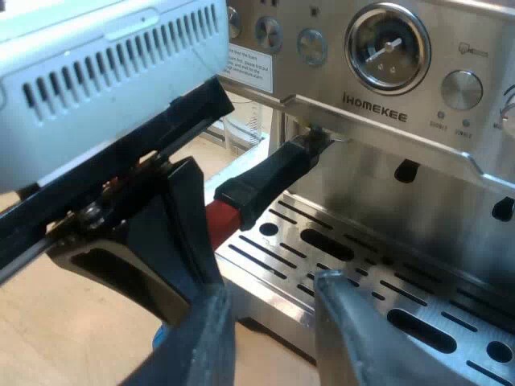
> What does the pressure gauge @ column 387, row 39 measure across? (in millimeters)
Around 45 mm across.
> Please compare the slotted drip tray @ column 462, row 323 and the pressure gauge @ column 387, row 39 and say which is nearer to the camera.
The pressure gauge is closest.
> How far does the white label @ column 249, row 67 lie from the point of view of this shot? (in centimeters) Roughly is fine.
The depth is 31 cm.
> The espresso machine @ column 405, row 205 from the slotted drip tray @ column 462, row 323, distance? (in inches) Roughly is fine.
About 4 in apart.
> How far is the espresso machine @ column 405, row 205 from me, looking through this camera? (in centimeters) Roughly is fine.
43 cm from the camera.
